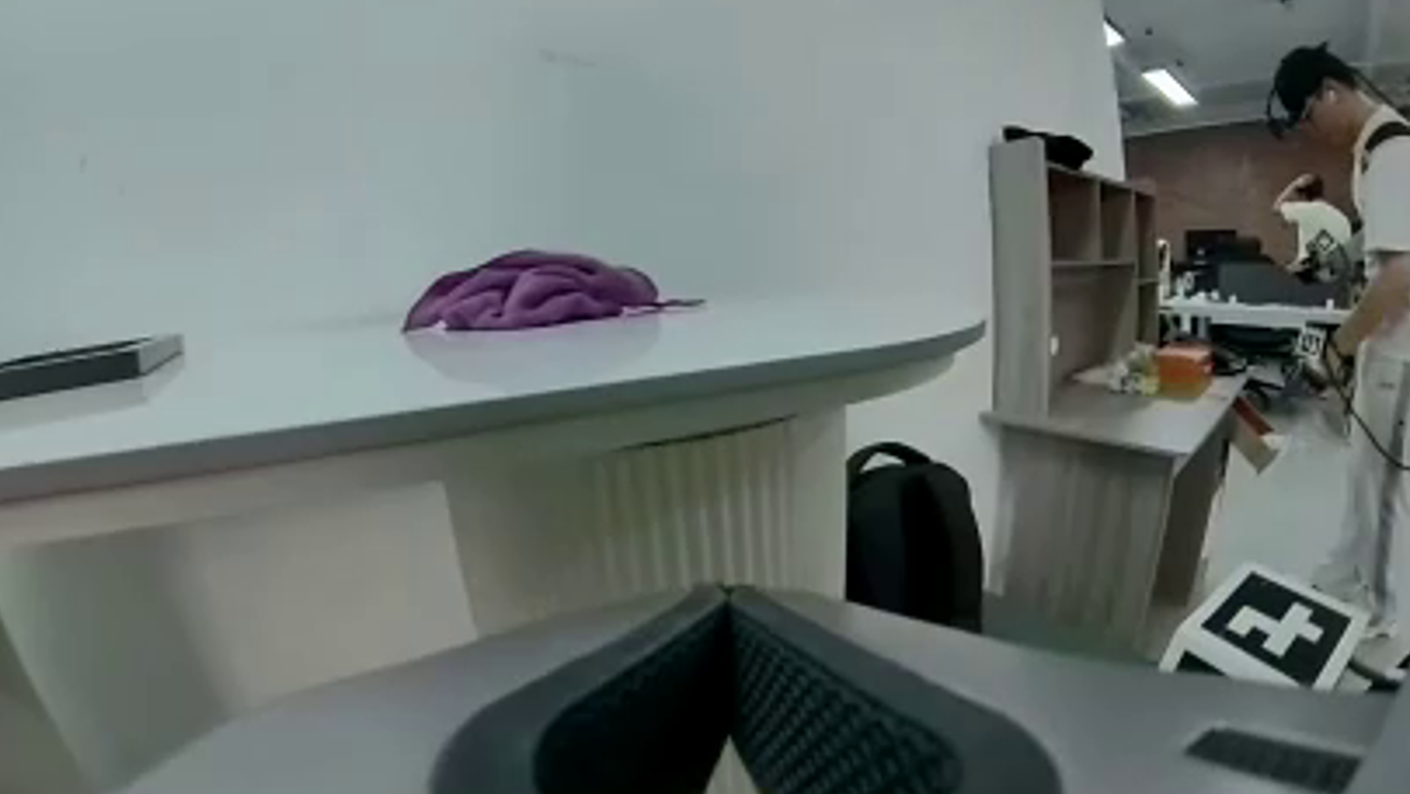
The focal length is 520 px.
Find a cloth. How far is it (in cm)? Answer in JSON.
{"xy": [530, 287], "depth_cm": 33.0}
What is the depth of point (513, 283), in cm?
33.7
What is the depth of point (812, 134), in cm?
79.0
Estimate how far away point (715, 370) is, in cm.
16.2
